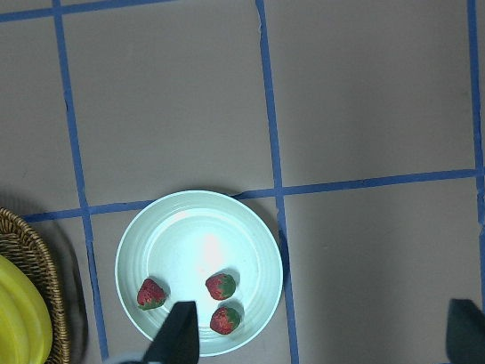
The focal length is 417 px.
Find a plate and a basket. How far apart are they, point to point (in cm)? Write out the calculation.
Plate: at (191, 235), depth ≈ 50.1 cm
Basket: at (45, 268), depth ≈ 48.7 cm
Offset across the image ≈ 17.2 cm
Depth offset = 50.1 − 48.7 = 1.4 cm
Total distance = √(offset across the image² + depth offset²) = √(17.2² + 1.4²) = 17.3 cm
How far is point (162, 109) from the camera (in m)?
0.491
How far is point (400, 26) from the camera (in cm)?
47.5
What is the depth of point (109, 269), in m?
0.514
